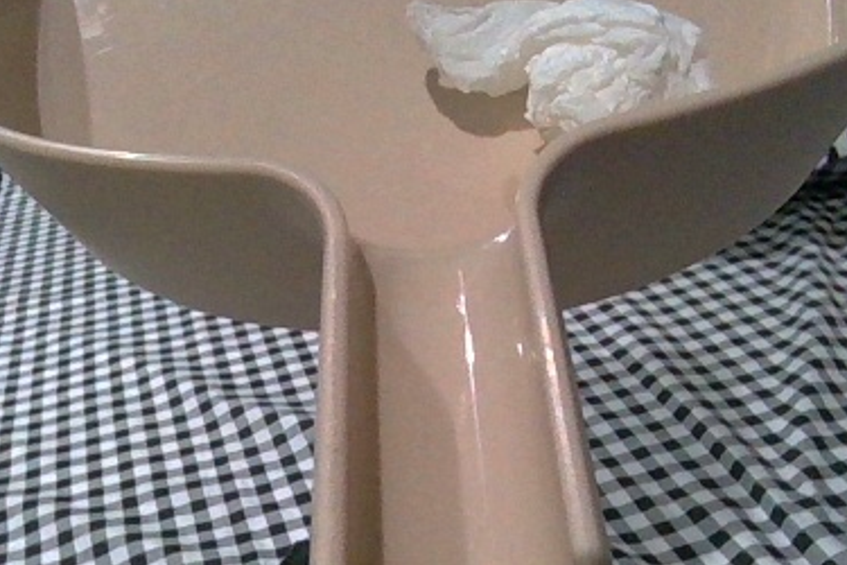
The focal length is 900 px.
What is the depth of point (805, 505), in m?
0.495
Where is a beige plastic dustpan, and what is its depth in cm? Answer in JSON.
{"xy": [211, 80], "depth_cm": 23.0}
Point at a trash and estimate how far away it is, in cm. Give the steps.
Location: (568, 50)
Opposite edges: (434, 69), (703, 59)
Apparent size = √((703 - 434)² + (69 - 59)²) = 269 px
Actual size ≈ 6.1 cm
Distance from the camera = focal length × actual size / apparent size = 900 × 6.1 / 269 = 20.4 cm
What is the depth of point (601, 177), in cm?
12.0
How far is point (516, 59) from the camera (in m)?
0.205
